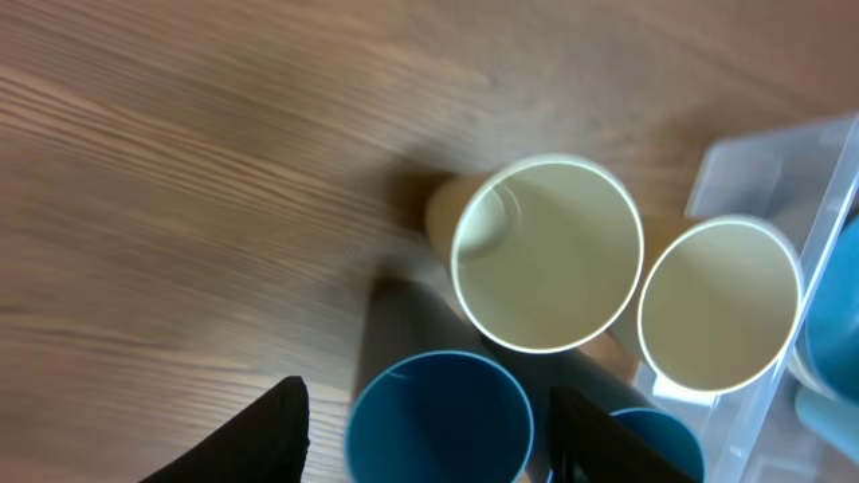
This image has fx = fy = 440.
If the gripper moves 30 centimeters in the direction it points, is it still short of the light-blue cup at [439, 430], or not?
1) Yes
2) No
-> 2)
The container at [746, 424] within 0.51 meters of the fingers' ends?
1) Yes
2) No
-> 1)
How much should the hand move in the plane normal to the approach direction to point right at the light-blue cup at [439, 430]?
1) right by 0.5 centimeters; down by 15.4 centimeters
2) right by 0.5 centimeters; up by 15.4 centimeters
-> 1)
